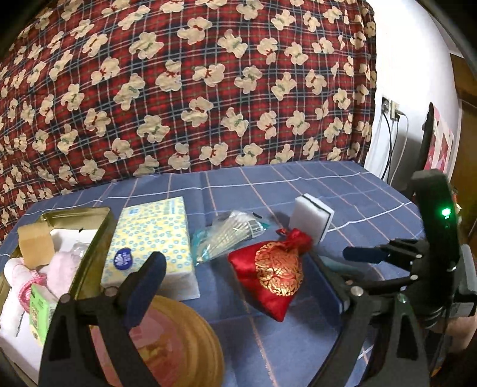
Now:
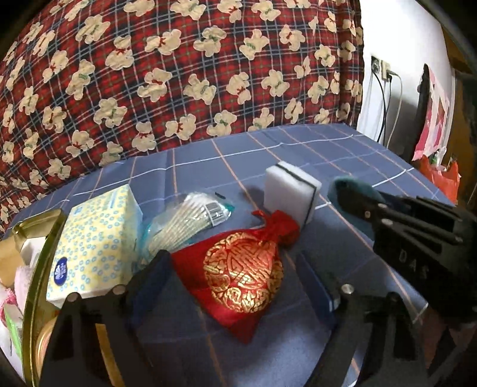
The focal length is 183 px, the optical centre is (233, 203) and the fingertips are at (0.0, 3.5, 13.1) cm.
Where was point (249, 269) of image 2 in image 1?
[285, 265]
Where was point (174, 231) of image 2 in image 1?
[224, 238]
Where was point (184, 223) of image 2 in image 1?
[231, 232]
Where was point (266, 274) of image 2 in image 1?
[295, 270]
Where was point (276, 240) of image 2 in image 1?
[297, 248]
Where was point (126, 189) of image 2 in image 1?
[182, 200]
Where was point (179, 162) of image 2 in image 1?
[214, 184]
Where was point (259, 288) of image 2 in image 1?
[292, 278]
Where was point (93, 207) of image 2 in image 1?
[152, 211]
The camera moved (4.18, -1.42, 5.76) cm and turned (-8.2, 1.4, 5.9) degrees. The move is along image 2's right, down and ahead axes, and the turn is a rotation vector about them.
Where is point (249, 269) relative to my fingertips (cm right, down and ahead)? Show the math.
In image 1: (285, 265)
Lens distortion: small
Corrected for the turn = (285, 265) rotated by (8.2, -1.4, -5.9) degrees = (283, 232)
Disparity in y = 232 - 269 = -37 px
Pixels from centre = 232 - 203 = 29 px
Depth = (focal length * move down - pixels from centre * move ahead) / disparity = (183 * (-1.42) - 29 * 5.76) / (-37) = (-259.86 - 167.04) / (-37) = -426.9 / (-37) = 11.5 cm
Right of the camera ≈ 1.1 cm
Down from the camera ≈ 4.4 cm
Offset = (right, down, depth) - fingertips = (1.1, 4.4, 11.5) - (0.0, 3.5, 13.1) = (1.1, 0.9, -1.6) cm
Between the fingers? yes
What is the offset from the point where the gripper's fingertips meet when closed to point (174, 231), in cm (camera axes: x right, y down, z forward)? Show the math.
In image 1: (224, 238)
Lens distortion: small
Corrected for the turn = (224, 238) rotated by (8.2, -1.4, -5.9) degrees = (222, 212)
Disparity in x = 222 - 174 = 48 px
Pixels from centre = 222 - 233 = -11 px
Depth = (focal length * move right - pixels from centre * move ahead) / disparity = (183 * 4.18 - (-11) * 5.76) / 48 = (764.94 - (-63.36)) / 48 = 828.3 / 48 = 17.3 cm
Right of the camera ≈ -5.8 cm
Down from the camera ≈ 2.7 cm
Offset = (right, down, depth) - fingertips = (-5.8, 2.7, 17.3) - (0.0, 3.5, 13.1) = (-5.8, -0.8, 4.2) cm
Between the fingers? no
